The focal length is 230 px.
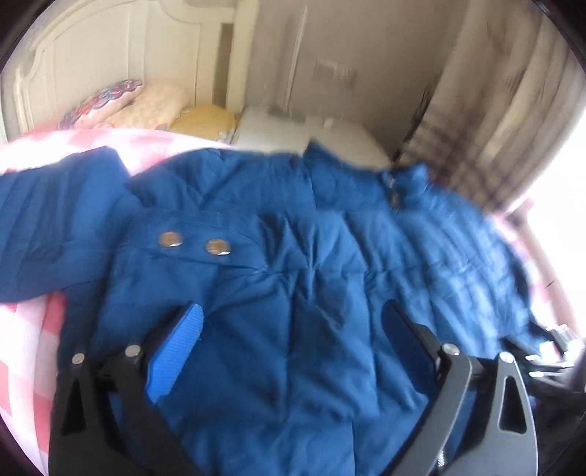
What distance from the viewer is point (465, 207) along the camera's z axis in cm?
27.8

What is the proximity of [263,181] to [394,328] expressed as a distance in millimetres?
186

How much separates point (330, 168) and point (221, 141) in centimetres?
46.2

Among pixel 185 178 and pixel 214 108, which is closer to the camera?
pixel 185 178

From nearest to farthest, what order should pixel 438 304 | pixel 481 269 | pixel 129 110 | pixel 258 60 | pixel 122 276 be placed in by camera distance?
pixel 122 276
pixel 438 304
pixel 481 269
pixel 129 110
pixel 258 60

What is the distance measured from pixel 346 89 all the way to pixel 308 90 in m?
0.156

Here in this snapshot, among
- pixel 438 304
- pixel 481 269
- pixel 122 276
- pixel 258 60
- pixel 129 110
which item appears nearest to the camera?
pixel 122 276

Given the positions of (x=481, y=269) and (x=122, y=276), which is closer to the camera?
(x=122, y=276)

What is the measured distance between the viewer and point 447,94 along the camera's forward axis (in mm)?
480

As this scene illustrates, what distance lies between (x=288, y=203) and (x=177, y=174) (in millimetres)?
120

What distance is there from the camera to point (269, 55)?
2.066ft

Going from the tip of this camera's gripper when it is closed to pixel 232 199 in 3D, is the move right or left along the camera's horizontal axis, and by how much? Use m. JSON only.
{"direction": "left", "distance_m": 0.055}

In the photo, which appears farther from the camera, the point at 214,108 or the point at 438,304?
the point at 214,108

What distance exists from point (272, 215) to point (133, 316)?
0.135 meters

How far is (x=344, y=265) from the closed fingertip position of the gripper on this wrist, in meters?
0.060

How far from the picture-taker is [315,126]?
0.741 meters

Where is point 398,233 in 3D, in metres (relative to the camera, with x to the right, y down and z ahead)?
(0.107, -0.008, 0.212)

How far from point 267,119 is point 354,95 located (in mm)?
393

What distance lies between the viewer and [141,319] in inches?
3.66

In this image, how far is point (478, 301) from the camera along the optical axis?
0.173 meters

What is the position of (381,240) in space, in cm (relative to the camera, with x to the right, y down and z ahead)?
(8.2, -0.1, 19.8)

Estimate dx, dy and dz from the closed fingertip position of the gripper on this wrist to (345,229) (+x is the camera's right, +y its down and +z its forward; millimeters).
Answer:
(47, -46, 66)

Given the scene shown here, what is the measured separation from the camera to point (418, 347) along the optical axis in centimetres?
7.4

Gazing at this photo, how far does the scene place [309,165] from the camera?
0.260 metres

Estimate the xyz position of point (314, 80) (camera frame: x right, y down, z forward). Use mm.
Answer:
(86, -632, 722)

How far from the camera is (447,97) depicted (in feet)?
1.595

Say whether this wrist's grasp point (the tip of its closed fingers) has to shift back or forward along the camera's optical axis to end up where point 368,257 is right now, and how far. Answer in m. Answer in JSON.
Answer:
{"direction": "forward", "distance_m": 0.054}
